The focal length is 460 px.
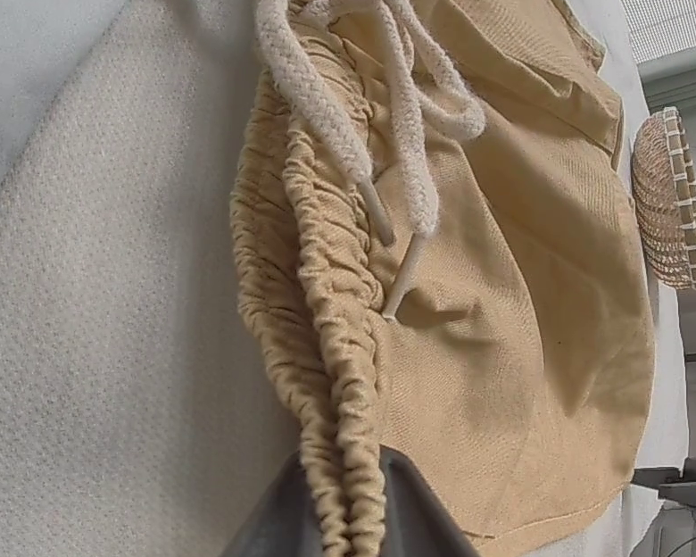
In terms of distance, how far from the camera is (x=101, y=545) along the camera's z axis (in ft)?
0.275

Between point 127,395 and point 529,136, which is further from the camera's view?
point 529,136

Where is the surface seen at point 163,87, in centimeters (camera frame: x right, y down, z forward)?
(-4.5, -4.6, 10.2)

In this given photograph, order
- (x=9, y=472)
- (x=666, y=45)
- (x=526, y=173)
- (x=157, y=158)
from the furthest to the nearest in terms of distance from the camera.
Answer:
(x=666, y=45)
(x=526, y=173)
(x=157, y=158)
(x=9, y=472)

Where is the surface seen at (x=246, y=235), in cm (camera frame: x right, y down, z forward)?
(-2.1, -0.9, 9.5)

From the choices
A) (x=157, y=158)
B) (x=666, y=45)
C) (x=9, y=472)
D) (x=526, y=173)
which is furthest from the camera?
(x=666, y=45)

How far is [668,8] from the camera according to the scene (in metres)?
1.299

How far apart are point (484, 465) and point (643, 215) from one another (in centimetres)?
55.5

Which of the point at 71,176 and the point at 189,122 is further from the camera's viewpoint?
the point at 189,122

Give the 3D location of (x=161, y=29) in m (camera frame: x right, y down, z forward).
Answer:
(-0.047, -0.062, 0.101)

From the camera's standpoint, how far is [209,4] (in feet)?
0.366

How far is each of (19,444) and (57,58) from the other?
7.4 centimetres

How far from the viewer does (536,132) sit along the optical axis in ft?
0.613

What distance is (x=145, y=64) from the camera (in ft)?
0.322

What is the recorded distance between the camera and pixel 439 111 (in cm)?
12.2

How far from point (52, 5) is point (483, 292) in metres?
0.138

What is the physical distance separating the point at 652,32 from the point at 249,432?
2.031 meters

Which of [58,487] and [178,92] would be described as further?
[178,92]

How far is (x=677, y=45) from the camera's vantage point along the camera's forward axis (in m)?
1.463

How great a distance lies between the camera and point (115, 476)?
0.089m

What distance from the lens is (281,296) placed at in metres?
0.094
